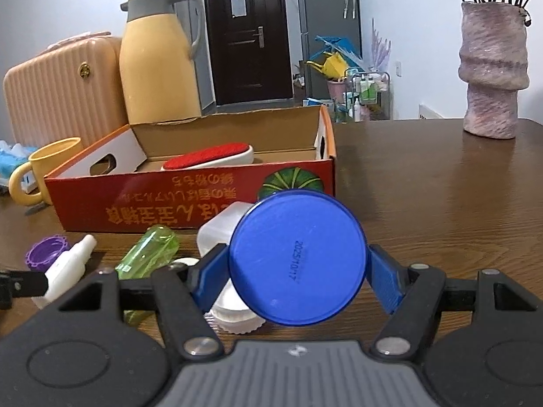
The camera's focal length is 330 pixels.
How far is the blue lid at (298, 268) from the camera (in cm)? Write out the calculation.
True span ~ 5.9 cm
Edge pixels: (298, 189), (298, 325)
Span in the image = 325 - 189 = 136 px
Depth = focal length * true span / span in the image = 330 * 5.9 / 136 = 14.3 cm
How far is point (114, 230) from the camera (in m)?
0.313
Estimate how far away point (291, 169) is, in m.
0.276
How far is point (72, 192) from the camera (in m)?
0.293
